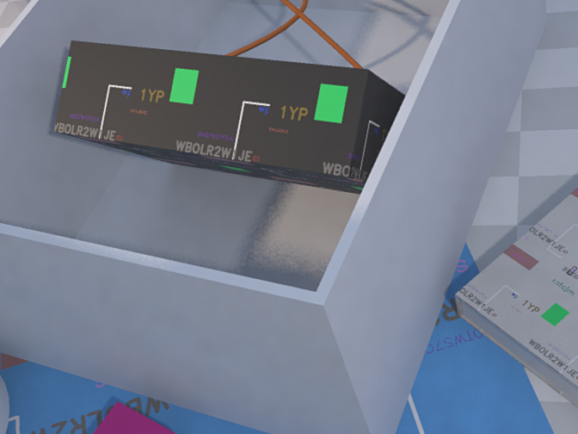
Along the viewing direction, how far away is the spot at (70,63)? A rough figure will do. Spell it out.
Twenty-four inches

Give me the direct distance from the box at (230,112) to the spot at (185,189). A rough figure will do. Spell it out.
Seven inches

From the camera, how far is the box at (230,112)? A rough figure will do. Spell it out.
Twenty-two inches

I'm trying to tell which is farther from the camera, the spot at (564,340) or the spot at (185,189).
The spot at (185,189)

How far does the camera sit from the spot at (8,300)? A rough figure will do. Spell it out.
Twenty-three inches

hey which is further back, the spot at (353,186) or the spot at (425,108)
The spot at (353,186)

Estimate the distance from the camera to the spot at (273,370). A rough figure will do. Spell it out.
Twenty inches

